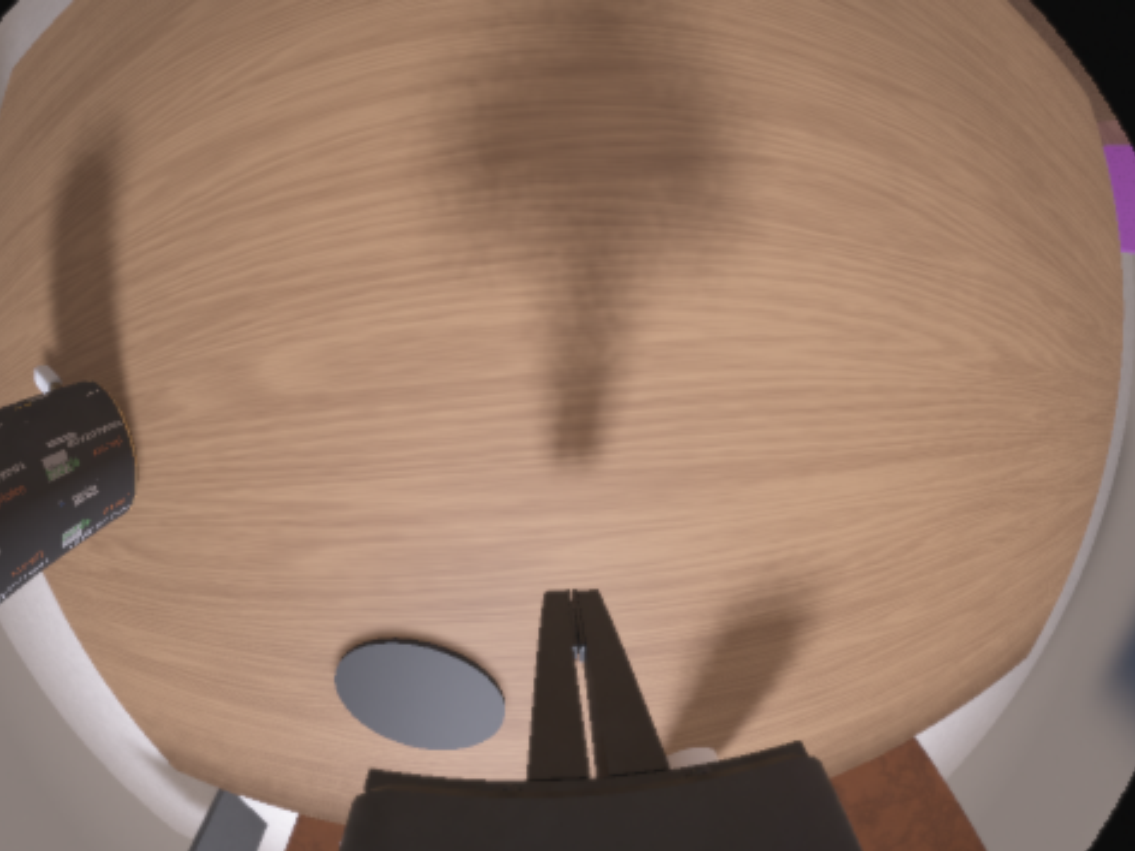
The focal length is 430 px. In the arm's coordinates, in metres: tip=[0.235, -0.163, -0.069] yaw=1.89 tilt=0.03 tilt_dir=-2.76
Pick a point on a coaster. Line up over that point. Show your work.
Coaster: at (419, 693)
Going straight down, the gripper lands at: (563, 548)
Offset right in the image ~ -0.066 m
Offset up in the image ~ -0.082 m
Image right, in the arm's axes = (cos(yaw), sin(yaw)) = (cos(1.89), sin(1.89)) = (-0.314, 0.949)
Image up, in the arm's axes = (-sin(yaw), cos(yaw)) = (-0.949, -0.314)
Move = offset right * image right + offset up * image up = -0.066 * (-0.314, 0.949) + (-0.082) * (-0.949, -0.314) = (0.099, -0.037) m
New position = tip + move = (0.235, -0.163) + (0.099, -0.037) = (0.334, -0.200) m
Length of the move = sqrt(0.099**2 + (-0.037)**2) = 0.106 m
Lined up already (within 0.02 m)? 0.106 >= 0.02, so no
